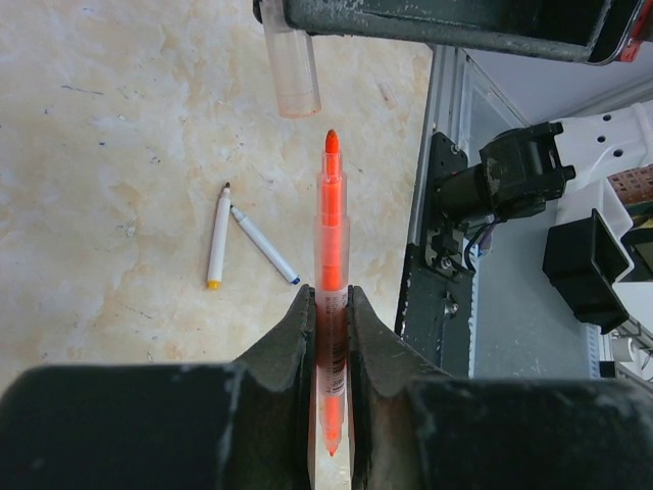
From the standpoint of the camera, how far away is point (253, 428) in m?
0.046

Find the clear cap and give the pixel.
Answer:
(291, 66)

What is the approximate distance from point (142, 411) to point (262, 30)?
0.424m

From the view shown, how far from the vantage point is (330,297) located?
0.378 ft

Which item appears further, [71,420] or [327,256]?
[327,256]

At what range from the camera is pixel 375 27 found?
0.268ft

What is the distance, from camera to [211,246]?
0.304 m

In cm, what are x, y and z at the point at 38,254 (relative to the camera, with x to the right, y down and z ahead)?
(-17.5, 0.5, 23.4)

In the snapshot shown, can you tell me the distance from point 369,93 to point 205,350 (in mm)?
346

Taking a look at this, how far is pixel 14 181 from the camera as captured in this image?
9.26 inches

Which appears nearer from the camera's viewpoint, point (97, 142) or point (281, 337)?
point (281, 337)

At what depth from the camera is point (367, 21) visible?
0.080 meters

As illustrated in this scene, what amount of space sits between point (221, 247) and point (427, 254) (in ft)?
0.813

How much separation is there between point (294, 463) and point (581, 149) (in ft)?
1.352

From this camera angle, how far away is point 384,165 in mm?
460

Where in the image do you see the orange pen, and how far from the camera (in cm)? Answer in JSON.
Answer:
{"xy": [331, 225], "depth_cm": 10.3}

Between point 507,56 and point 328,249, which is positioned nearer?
point 328,249

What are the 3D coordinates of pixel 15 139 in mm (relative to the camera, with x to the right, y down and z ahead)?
(-193, -65, 240)

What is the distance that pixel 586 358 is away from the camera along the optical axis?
0.682 meters
